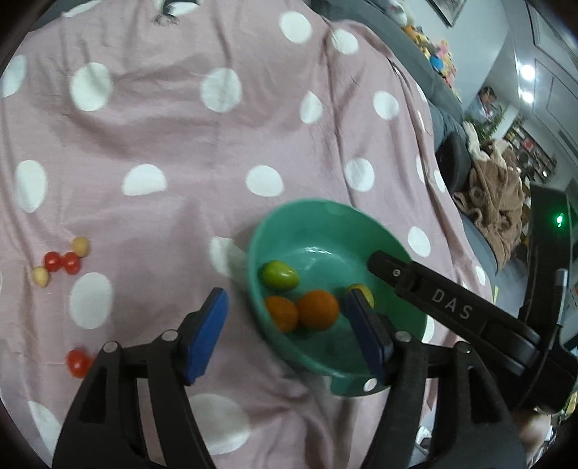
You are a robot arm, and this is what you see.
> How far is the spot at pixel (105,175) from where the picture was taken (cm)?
Looks like 22.4 centimeters.
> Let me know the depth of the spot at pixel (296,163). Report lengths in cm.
The depth is 40.7 centimeters.
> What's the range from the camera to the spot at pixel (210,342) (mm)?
Depth: 86 millimeters.
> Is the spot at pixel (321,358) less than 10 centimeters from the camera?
no
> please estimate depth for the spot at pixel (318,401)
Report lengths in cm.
Looks like 14.7 centimeters.
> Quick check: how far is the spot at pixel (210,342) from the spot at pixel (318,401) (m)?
Around 0.124 meters.
